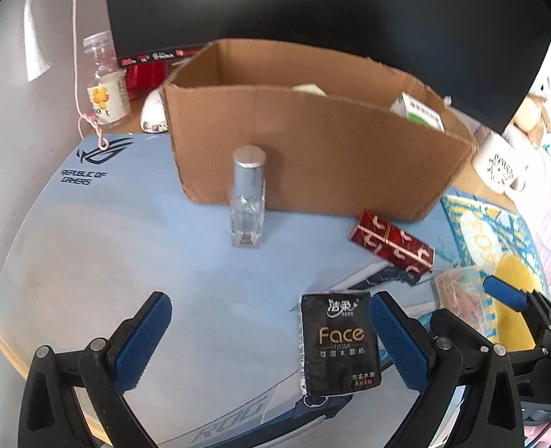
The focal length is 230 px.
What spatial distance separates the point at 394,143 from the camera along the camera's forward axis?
0.127 metres

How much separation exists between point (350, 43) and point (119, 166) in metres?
0.294

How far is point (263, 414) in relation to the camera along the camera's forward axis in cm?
10.7

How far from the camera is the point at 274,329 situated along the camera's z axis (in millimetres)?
141

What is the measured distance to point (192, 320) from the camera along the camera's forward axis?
0.138 m

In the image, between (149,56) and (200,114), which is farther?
(149,56)

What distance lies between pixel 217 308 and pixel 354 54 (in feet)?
0.948

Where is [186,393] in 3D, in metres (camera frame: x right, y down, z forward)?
(-0.054, 0.104, 0.109)

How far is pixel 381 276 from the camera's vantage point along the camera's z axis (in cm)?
17.1

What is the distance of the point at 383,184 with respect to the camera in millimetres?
160

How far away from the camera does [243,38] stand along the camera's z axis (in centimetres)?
19.5

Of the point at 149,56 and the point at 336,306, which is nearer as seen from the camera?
the point at 336,306

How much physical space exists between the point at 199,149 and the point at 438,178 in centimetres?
17.6

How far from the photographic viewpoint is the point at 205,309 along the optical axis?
144 millimetres

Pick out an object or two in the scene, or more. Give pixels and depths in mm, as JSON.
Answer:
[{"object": "blue desk mat", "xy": [129, 251], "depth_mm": 160}, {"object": "plastic bottle", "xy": [105, 88], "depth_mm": 204}, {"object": "white mouse", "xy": [152, 110], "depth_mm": 245}, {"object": "green-and-white carton", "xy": [419, 110], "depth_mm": 161}, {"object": "red patterned box", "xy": [392, 241], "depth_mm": 166}, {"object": "silver cap", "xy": [249, 174], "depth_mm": 124}]

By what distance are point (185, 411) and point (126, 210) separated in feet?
0.562

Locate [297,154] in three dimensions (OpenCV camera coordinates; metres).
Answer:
(0.014, -0.043, 0.143)
